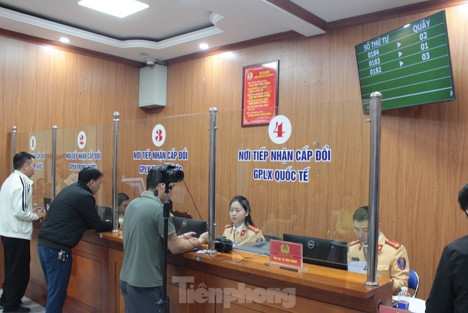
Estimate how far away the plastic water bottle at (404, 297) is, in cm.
233.7
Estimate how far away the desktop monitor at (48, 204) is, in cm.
418.0
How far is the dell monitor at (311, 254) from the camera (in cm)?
219.9
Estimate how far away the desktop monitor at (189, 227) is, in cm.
284.4
